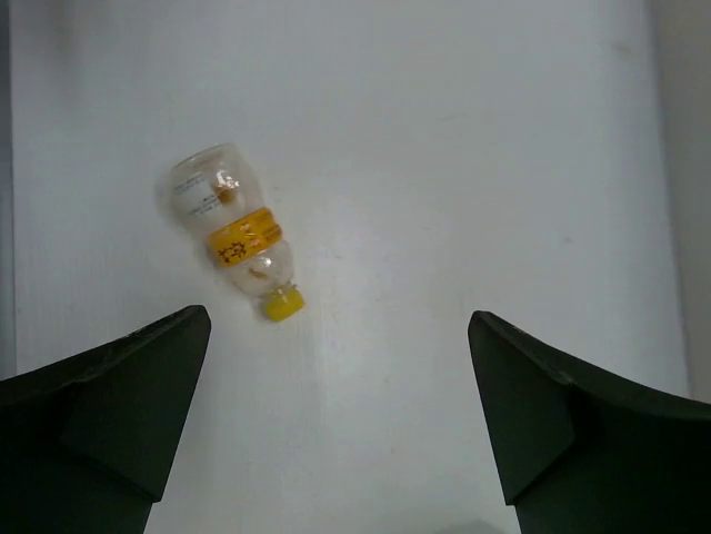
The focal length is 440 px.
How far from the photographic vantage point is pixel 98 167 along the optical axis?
14.03 inches

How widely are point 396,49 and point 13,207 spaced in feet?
1.242

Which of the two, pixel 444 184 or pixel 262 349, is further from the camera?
pixel 444 184

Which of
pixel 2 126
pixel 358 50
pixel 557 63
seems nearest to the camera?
pixel 2 126

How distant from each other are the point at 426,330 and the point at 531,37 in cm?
37.3

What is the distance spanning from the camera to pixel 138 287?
0.357 meters

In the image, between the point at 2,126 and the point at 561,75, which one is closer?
the point at 2,126

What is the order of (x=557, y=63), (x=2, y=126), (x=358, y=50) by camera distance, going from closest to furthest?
(x=2, y=126) < (x=358, y=50) < (x=557, y=63)

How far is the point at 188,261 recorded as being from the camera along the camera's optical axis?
1.218 ft

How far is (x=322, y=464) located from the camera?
1.277ft

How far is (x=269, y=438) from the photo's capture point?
14.85 inches

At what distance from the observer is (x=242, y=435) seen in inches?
14.59

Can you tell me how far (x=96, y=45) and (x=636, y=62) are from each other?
619mm

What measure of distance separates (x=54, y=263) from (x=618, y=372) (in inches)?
22.89

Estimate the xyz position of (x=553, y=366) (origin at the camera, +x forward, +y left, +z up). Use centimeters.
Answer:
(9.4, -4.3, -2.0)

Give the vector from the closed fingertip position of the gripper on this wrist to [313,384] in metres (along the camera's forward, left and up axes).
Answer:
(0.244, 0.032, -0.083)

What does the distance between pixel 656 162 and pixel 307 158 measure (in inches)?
17.86

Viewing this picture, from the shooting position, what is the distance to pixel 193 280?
371 mm

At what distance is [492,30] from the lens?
1.623 ft

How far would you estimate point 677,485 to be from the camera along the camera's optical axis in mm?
57

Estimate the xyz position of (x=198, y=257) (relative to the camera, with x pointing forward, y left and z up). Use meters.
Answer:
(0.374, 0.136, 0.014)

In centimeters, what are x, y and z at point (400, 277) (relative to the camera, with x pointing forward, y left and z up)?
(43.0, -4.4, -0.4)

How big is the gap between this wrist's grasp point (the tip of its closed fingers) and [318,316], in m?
0.254

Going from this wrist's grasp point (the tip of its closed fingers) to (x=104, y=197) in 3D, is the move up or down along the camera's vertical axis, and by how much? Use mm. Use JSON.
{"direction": "up", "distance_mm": 79}

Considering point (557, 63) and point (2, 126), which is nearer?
point (2, 126)

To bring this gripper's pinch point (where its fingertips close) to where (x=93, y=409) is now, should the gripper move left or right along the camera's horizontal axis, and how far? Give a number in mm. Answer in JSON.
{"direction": "left", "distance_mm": 47}

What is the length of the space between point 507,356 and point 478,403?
1.178 ft
